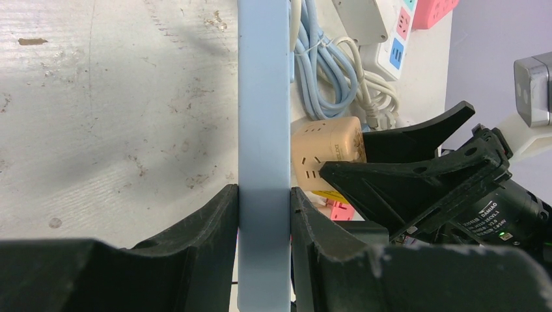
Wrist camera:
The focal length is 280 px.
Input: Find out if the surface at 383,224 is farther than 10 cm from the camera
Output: yes
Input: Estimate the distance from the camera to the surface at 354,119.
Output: 26 cm
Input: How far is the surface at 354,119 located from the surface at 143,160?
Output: 18 cm
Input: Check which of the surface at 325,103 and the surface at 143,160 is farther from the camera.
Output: the surface at 325,103
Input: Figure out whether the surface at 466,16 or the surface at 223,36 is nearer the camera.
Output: the surface at 223,36
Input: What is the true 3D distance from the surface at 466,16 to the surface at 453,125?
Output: 54 cm
